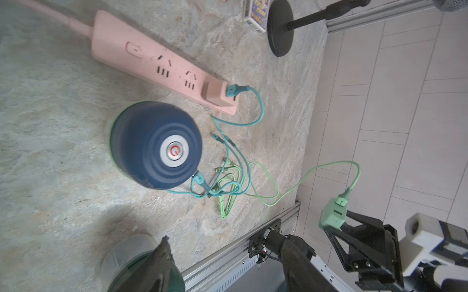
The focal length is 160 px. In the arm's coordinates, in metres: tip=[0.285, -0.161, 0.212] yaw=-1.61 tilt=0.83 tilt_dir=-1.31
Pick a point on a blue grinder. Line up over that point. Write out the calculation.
Blue grinder: at (155, 145)
Where the gripper would land: (124, 166)
Error right in the picture ≈ -0.001 m
Error up in the picture ≈ 0.043 m
Picture right, in the arm's axes = (cos(yaw), sin(yaw)) = (cos(-1.61), sin(-1.61)) = (-0.039, -0.999)
Picture up, in the arm's axes = (-sin(yaw), cos(yaw)) = (0.999, -0.039)
Move = error right * picture right + error up * picture up = -0.001 * (-0.039, -0.999) + 0.043 * (0.999, -0.039) = (0.043, -0.001) m
New position = tip + move = (0.285, -0.161) + (0.043, -0.001) = (0.328, -0.162) m
Distance to move = sqrt(0.043^2 + (-0.001)^2) = 0.043 m
Lined up before the move (within 0.02 m)? 0.043 >= 0.02, so no
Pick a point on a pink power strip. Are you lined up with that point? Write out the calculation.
Pink power strip: at (141, 57)
Where the gripper would land: (124, 166)
Error right in the picture ≈ 0.027 m
Error up in the picture ≈ 0.127 m
Picture right, in the arm's axes = (cos(yaw), sin(yaw)) = (cos(-1.61), sin(-1.61)) = (-0.039, -0.999)
Picture up, in the arm's axes = (-sin(yaw), cos(yaw)) = (0.999, -0.039)
Move = error right * picture right + error up * picture up = 0.027 * (-0.039, -0.999) + 0.127 * (0.999, -0.039) = (0.126, -0.032) m
New position = tip + move = (0.285, -0.161) + (0.126, -0.032) = (0.411, -0.193) m
Distance to move = sqrt(0.126^2 + (-0.032)^2) = 0.130 m
Lined up (within 0.02 m)? 0.130 >= 0.02, so no
